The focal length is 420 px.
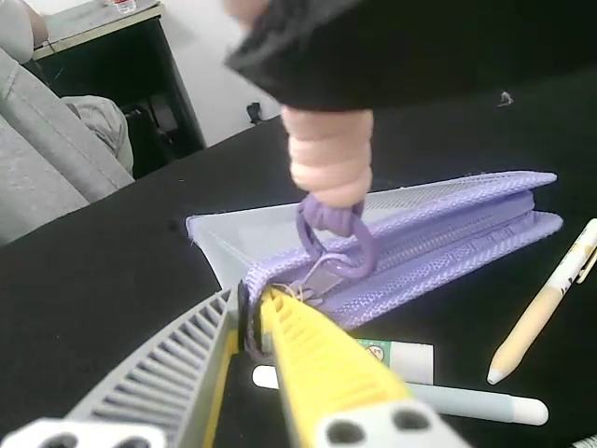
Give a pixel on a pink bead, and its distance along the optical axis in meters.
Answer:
[326,160], 0.091 meters

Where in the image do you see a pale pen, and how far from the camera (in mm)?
(465, 400), 201 mm

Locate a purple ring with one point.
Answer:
(366,249)

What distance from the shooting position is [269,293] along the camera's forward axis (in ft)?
0.43

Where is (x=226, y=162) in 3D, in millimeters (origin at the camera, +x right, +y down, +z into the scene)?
(-62, -57, 428)

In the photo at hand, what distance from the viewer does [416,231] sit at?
16.1 cm

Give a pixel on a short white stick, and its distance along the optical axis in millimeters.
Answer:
[396, 353], 228 millimeters

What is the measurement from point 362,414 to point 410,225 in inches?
3.78

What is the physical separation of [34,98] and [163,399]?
1.988ft

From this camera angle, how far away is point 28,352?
305mm

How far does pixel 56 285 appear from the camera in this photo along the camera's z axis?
0.35 m

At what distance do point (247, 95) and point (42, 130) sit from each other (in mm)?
1260

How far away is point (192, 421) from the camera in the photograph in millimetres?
82

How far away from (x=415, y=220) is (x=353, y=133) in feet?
0.27

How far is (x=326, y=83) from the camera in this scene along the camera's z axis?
70 millimetres

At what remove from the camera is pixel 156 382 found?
0.09 meters

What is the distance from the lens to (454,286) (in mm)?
272

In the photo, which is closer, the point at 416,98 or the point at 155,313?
the point at 416,98

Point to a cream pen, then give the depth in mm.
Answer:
[546,309], 235 mm

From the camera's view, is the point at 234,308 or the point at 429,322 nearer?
the point at 234,308

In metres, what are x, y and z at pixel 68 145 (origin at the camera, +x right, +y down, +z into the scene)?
(-0.308, -0.104, 0.601)

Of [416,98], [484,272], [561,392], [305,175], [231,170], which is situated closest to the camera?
[416,98]
